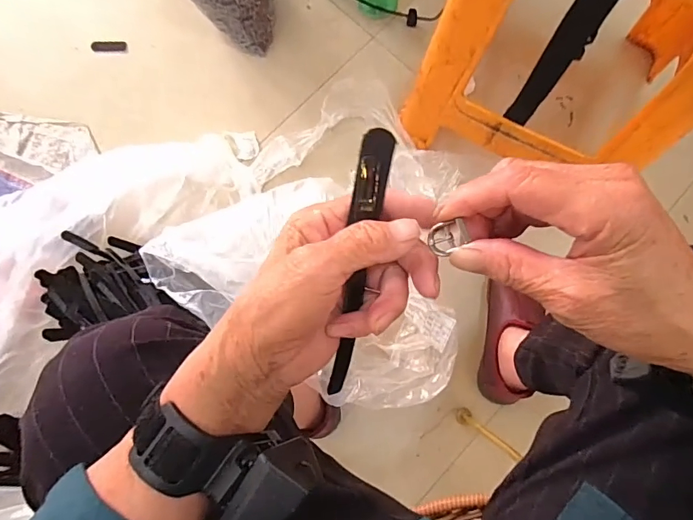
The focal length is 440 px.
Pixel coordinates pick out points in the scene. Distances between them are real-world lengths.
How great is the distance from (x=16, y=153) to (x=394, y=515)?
32.72 inches

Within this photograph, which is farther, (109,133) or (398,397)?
(109,133)

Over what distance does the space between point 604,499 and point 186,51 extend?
890 millimetres

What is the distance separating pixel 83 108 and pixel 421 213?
80.2cm

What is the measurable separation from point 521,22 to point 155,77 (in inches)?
25.54

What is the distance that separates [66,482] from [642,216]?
288mm

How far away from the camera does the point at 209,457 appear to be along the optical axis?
0.215 metres

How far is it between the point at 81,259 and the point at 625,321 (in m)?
0.765

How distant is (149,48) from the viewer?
2.679ft

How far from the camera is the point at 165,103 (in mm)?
793

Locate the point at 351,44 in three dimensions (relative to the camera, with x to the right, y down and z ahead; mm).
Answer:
(11, -409, 832)

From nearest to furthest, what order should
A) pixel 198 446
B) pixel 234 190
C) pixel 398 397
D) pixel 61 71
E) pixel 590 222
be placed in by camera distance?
1. pixel 590 222
2. pixel 198 446
3. pixel 398 397
4. pixel 234 190
5. pixel 61 71

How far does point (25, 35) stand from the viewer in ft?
2.708

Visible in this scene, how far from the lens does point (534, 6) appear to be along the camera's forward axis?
0.711m

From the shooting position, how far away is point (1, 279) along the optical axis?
2.147 feet

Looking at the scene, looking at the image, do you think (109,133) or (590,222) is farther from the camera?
(109,133)

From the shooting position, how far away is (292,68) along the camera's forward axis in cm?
82.3

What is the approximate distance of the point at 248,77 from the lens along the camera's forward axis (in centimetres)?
80.9

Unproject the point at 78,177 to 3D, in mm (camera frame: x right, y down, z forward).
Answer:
(-446, -137, 744)

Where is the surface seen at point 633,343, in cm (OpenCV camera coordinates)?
(12.1, 3.5, 18.0)

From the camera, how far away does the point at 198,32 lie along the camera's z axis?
82.2 cm

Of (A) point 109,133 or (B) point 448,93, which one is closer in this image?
(B) point 448,93

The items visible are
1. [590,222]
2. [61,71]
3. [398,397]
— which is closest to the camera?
[590,222]
